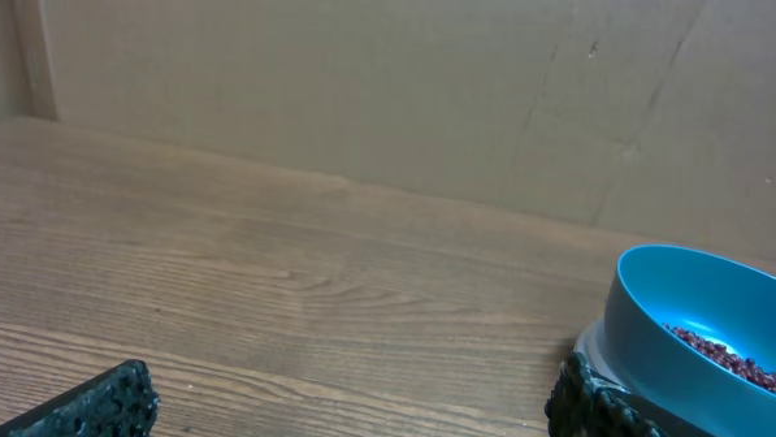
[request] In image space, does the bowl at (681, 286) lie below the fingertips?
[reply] No.
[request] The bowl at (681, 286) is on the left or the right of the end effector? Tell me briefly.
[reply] Right, judging by the image.
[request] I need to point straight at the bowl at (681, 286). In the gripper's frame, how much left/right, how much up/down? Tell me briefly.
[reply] Go 0.271 m right and 0.122 m down.
